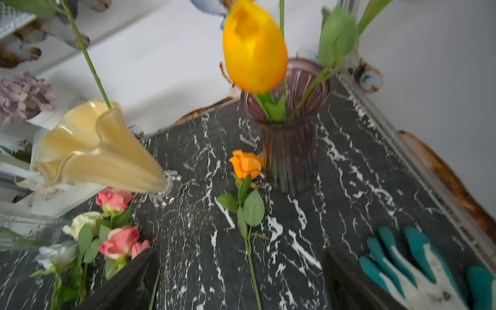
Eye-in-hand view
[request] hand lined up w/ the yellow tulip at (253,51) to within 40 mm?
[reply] no
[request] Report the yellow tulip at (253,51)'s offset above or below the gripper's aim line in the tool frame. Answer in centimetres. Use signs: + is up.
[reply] 9.2
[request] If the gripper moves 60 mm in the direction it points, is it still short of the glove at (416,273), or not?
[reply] yes
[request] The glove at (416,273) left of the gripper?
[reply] no
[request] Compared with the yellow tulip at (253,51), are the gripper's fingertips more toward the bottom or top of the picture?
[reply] bottom
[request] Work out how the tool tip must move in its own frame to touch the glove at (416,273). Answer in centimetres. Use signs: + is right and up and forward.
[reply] 23.2, -14.2, 8.0
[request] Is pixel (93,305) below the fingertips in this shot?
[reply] yes
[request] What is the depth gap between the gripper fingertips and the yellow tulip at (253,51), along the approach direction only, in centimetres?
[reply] 1.9
